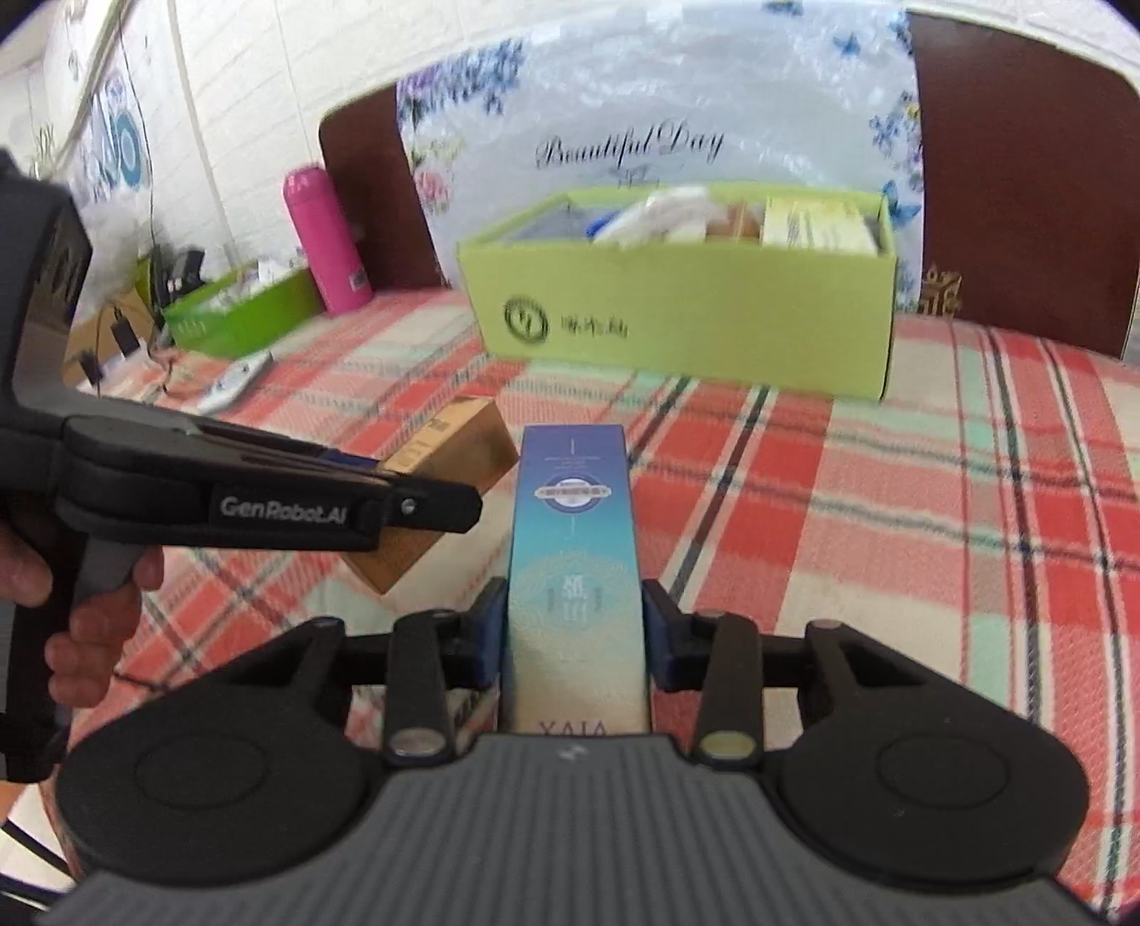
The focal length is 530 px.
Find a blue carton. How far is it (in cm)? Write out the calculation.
Position in the image: (574, 570)
Opposite edges: (508, 579), (640, 580)
Size in pixels = √((640 - 508)² + (580 - 579)²) = 132 px
Real size ≈ 3.3 cm
Depth = focal length · real size / size in pixels = 530 · 3.3 / 132 = 13.2 cm
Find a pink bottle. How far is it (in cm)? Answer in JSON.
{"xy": [325, 243], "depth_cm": 54.1}
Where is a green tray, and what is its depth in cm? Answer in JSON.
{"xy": [236, 314], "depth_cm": 51.2}
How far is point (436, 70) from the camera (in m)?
0.403
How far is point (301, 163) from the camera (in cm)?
58.1
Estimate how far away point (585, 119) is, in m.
0.378
